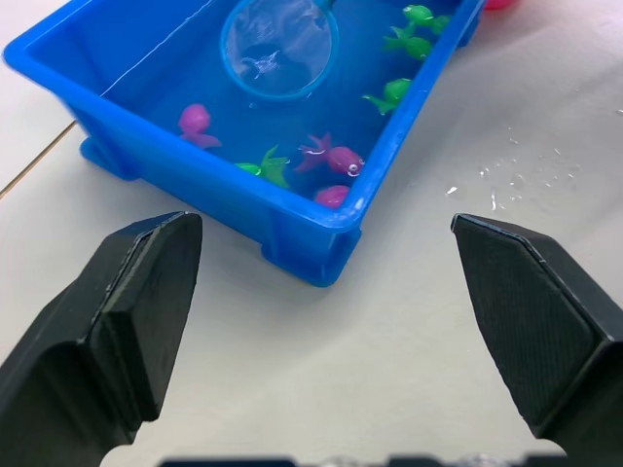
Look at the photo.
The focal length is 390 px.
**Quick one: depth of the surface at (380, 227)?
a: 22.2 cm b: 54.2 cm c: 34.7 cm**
a

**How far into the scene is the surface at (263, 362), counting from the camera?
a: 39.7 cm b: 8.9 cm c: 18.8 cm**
c

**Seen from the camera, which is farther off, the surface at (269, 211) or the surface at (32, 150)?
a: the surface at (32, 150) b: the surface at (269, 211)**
a

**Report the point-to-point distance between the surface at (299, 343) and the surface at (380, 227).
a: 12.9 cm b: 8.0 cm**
b

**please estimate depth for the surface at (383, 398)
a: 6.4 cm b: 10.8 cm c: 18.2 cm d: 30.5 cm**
c

